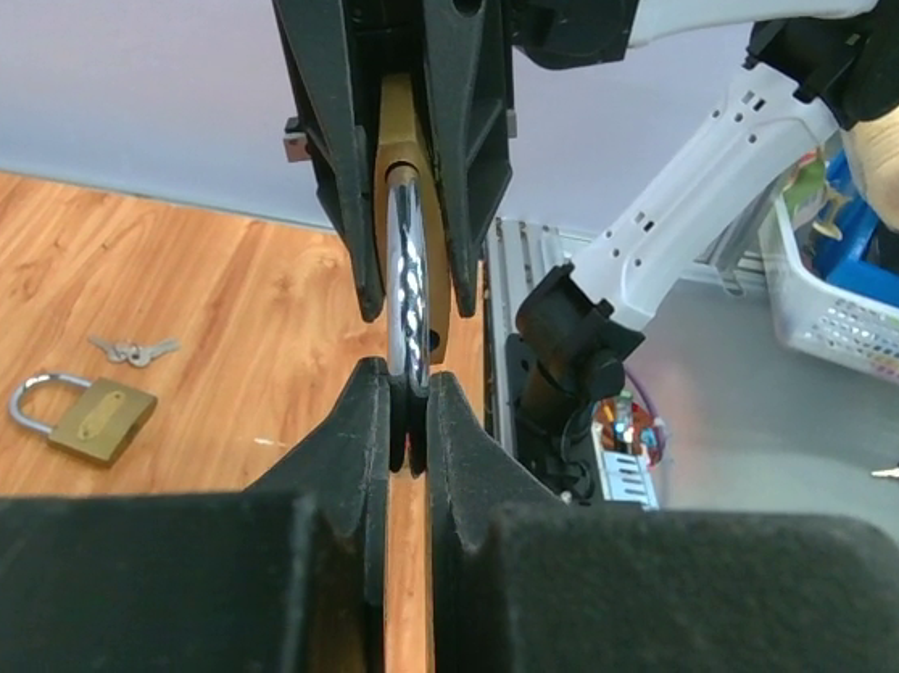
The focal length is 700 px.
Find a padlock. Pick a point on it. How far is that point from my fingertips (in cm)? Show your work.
Where the fingertips would meet: pixel (410, 380), depth ~ 14.9 cm
Padlock: pixel (100, 424), depth ~ 51.2 cm
Forward = object depth - fingertip depth = 51.2 - 14.9 = 36.3 cm
Right of the fingertips ~ -23.1 cm
Down from the fingertips ~ 7.8 cm
Total distance = sqrt(forward**2 + right**2 + down**2) = sqrt(36.3**2 + (-23.1)**2 + 7.8**2) = 43.7 cm
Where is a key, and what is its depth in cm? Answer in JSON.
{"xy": [147, 351], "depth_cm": 58.9}
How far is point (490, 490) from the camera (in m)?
0.080
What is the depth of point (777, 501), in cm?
59.1
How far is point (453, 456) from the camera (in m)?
0.093
